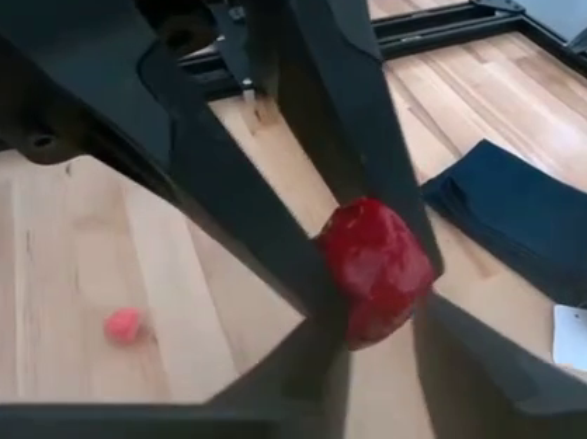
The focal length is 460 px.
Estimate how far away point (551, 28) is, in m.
0.64
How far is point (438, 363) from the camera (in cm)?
8.7
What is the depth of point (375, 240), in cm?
9.6
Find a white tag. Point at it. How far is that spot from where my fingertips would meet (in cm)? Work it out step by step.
Where the fingertips would meet: pixel (389, 303), depth ~ 10.9 cm
White tag: pixel (584, 338), depth ~ 34.6 cm
Forward = object depth - fingertip depth = 34.6 - 10.9 = 23.7 cm
Right of the fingertips ~ 17.3 cm
Down from the fingertips ~ 6.8 cm
Distance = sqrt(forward**2 + right**2 + down**2) = sqrt(23.7**2 + 17.3**2 + 6.8**2) = 30.1 cm
